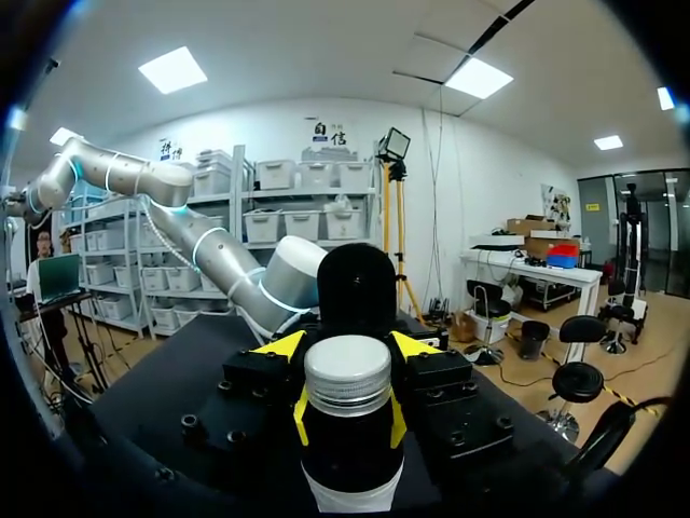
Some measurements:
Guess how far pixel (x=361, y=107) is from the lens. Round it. Pixel (x=361, y=107) sits about 2.2 m away.
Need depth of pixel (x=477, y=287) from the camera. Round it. It's 1.4 m away.
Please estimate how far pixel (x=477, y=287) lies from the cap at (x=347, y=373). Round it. The distance is about 1.6 m.
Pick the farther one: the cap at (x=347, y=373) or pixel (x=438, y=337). My answer is pixel (x=438, y=337).
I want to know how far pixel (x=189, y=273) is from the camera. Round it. 1.6 m, roughly.
